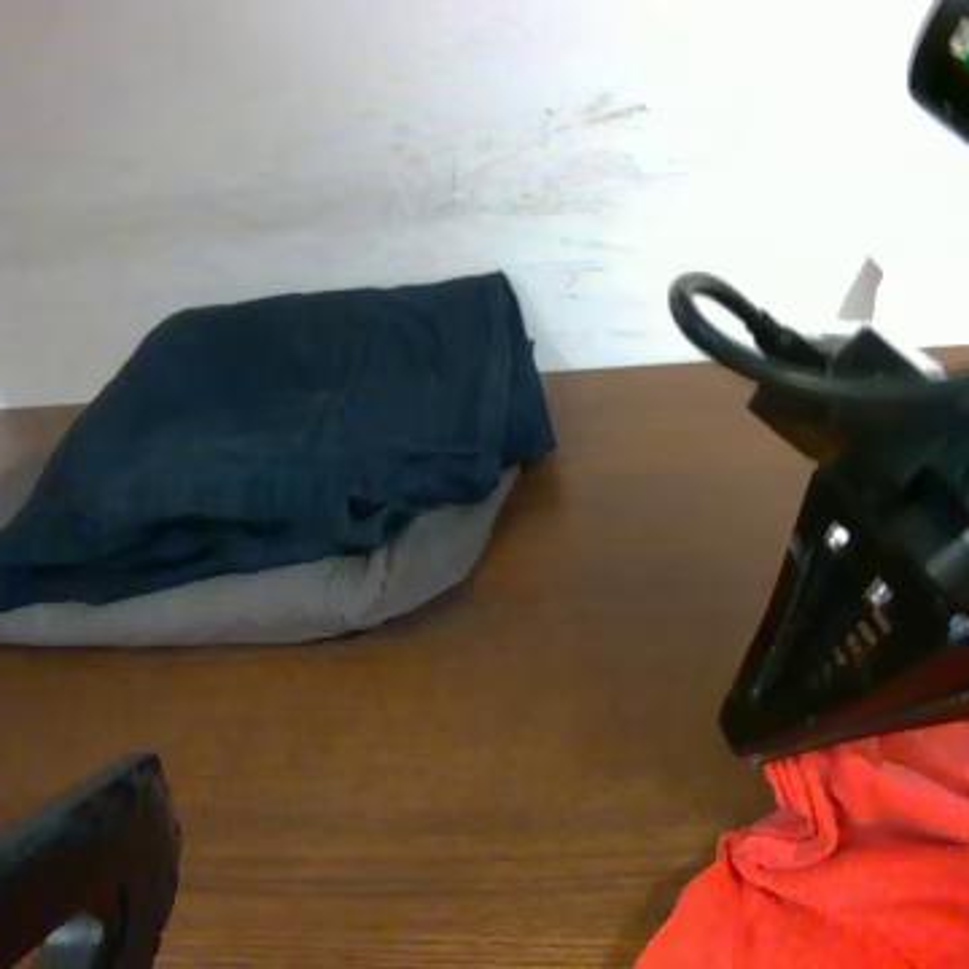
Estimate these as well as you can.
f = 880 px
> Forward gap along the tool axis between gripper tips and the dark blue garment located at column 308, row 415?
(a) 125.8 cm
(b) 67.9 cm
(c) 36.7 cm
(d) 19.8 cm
c
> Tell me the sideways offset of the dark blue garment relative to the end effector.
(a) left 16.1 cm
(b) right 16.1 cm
a
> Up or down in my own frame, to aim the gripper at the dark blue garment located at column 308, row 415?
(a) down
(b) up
a
